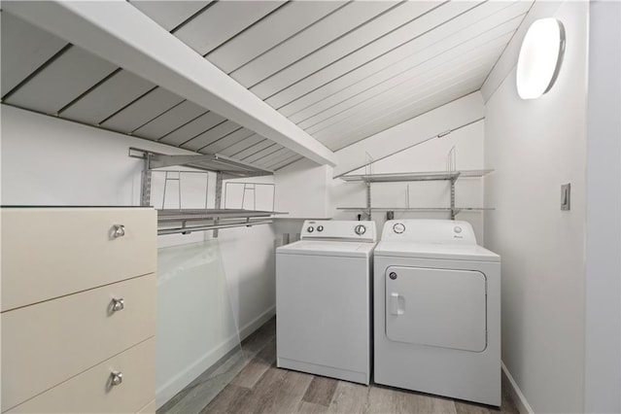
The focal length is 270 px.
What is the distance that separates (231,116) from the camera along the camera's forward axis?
132 cm

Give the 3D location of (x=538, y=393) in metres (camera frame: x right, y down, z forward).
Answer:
(1.16, 0.94, 1.35)

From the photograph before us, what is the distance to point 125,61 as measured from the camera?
848 millimetres

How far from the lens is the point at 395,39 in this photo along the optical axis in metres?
1.34

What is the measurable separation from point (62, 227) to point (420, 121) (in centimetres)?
270

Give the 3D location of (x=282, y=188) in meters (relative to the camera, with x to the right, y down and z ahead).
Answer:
(-0.30, -0.20, 2.87)

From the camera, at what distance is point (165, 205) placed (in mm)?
1631

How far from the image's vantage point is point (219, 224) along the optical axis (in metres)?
1.68

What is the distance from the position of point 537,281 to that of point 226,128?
6.45ft

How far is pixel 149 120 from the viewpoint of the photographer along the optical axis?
1350 millimetres

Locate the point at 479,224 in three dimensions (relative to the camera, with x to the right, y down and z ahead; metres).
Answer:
(1.55, 0.16, 2.45)

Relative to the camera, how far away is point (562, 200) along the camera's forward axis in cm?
117

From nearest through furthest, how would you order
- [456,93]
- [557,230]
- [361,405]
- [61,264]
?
[61,264], [557,230], [361,405], [456,93]

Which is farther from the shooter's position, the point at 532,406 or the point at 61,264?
the point at 532,406

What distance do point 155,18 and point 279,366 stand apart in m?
2.11

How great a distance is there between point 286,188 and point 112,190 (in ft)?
5.58

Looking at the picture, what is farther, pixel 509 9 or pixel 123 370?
pixel 509 9

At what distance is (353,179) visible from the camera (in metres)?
2.66

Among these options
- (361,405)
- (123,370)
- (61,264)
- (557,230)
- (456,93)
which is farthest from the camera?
(456,93)

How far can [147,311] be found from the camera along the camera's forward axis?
1047mm

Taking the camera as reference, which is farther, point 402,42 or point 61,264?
point 402,42

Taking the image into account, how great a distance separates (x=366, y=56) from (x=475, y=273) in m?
1.40

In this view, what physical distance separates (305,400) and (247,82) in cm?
184
